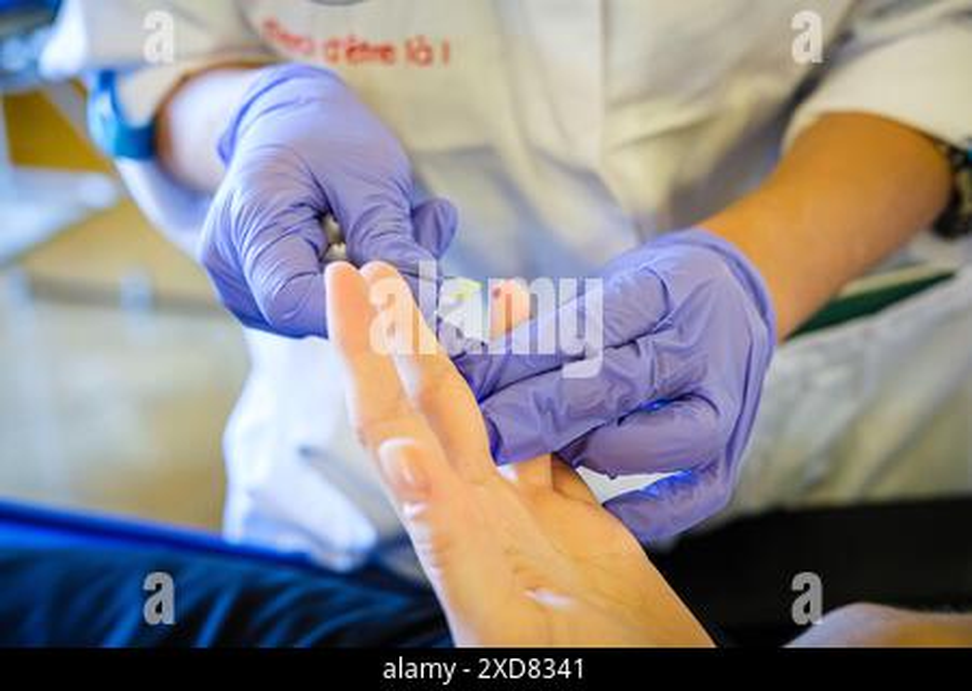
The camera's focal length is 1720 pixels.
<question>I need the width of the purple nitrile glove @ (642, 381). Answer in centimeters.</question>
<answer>Probably around 11.6 cm.</answer>
